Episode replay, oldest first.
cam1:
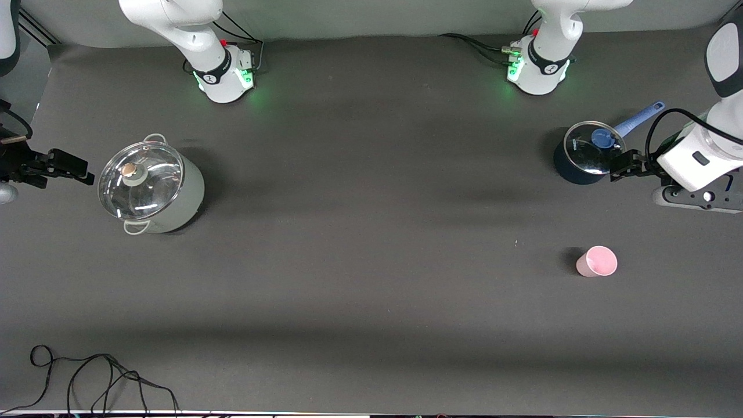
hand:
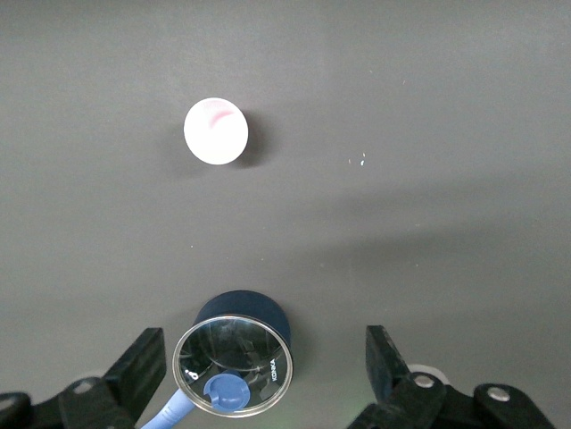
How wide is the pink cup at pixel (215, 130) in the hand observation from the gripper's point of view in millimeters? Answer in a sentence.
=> A gripper closing on the pink cup at pixel (215, 130) in the hand observation needs an opening of about 77 mm.
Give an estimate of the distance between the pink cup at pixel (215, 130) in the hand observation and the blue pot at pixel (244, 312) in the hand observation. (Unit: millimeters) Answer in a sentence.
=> The pink cup at pixel (215, 130) in the hand observation and the blue pot at pixel (244, 312) in the hand observation sit about 257 mm from each other.
